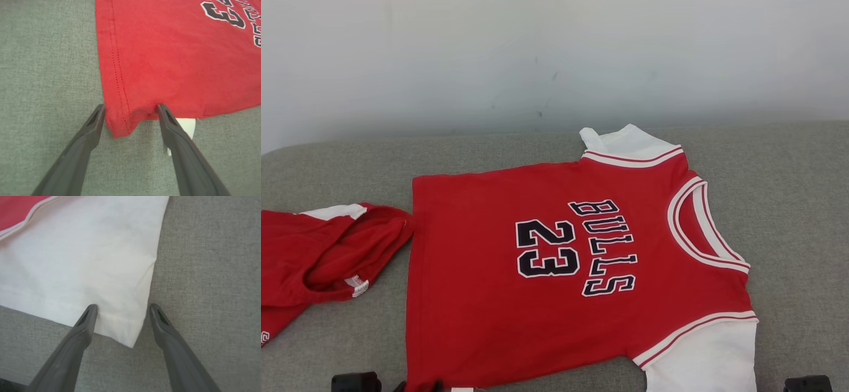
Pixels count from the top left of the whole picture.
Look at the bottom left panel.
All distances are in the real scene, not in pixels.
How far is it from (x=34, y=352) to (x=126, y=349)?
0.250 feet

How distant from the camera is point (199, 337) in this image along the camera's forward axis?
0.301ft

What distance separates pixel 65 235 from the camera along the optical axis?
0.344 feet

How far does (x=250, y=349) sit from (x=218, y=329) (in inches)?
0.97

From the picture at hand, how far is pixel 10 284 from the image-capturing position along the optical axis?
10.8 cm

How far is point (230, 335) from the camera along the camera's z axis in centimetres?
9.0

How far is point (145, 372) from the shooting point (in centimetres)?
9.7

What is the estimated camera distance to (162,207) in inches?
3.91

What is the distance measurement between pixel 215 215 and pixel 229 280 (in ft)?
0.167

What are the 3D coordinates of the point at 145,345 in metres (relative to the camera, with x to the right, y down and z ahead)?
(0.011, 0.037, 0.096)

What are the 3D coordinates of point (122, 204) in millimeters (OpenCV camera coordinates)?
(-6, -68, 100)

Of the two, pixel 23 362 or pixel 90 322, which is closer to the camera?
pixel 90 322

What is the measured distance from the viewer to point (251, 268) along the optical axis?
92mm

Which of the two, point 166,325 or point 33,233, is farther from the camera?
point 33,233

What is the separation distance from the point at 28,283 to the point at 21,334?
0.043 m

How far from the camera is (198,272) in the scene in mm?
95

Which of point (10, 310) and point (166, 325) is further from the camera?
point (10, 310)
